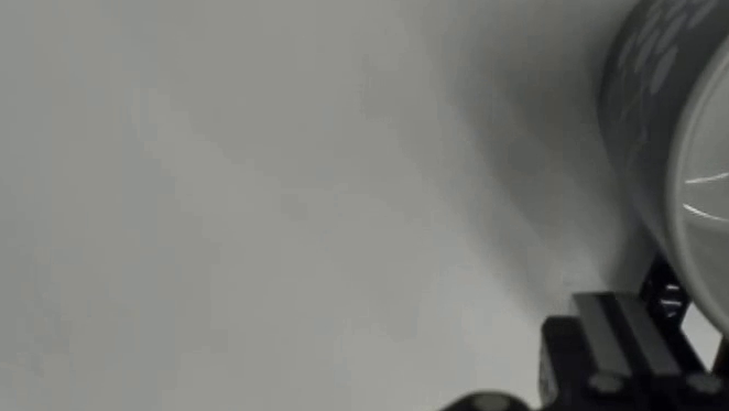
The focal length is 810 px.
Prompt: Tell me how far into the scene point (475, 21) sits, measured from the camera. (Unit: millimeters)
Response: 229 mm

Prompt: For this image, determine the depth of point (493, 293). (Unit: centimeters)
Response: 24.9 cm

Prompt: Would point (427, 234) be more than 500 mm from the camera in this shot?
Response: no

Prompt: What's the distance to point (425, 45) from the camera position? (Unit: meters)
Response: 0.233 m

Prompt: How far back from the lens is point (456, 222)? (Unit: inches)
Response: 9.6 in

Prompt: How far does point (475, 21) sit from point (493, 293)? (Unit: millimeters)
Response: 82 mm

